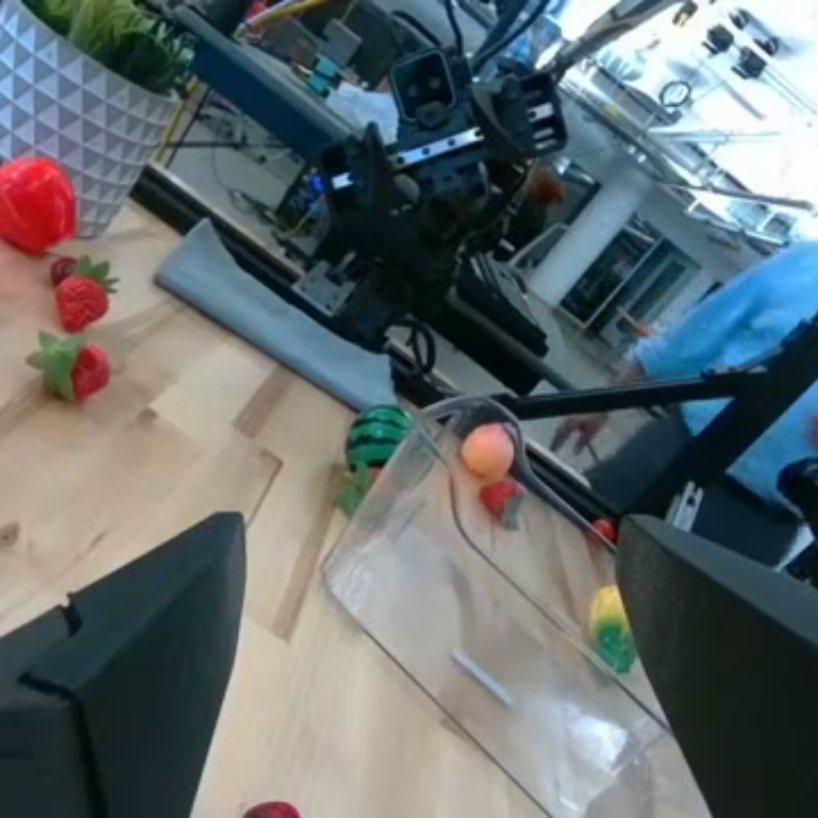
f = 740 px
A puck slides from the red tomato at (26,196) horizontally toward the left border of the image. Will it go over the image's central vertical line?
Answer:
No
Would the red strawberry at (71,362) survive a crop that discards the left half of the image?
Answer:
No
